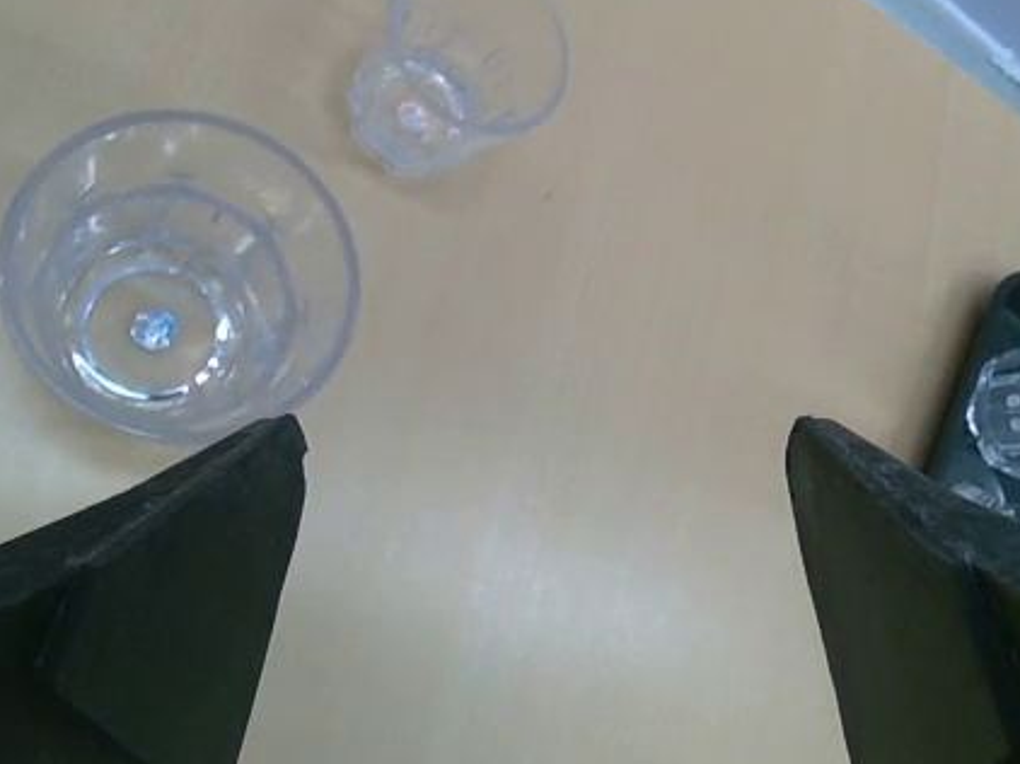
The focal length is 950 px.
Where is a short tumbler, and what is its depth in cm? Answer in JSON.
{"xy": [175, 259], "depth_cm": 31.3}
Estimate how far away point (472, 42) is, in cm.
37.9
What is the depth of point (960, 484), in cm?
47.8
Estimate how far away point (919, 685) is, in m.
0.097
